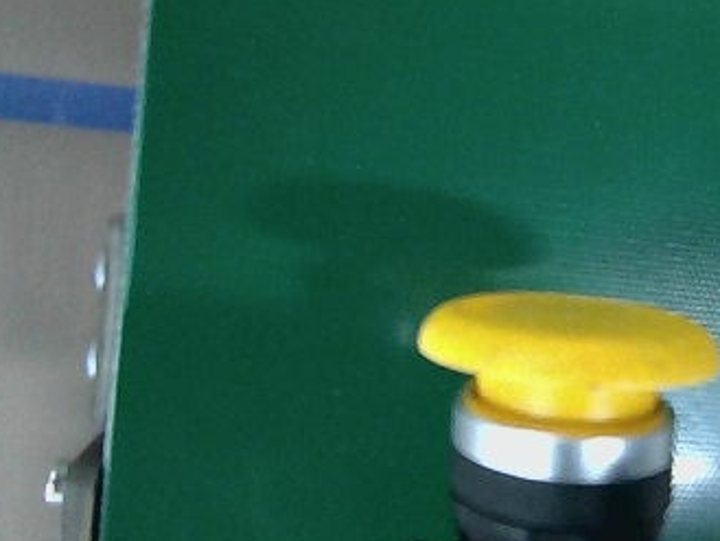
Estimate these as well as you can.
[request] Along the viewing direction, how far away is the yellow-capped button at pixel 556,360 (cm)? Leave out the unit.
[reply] 13.3
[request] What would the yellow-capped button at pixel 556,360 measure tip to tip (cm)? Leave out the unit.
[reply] 4.3
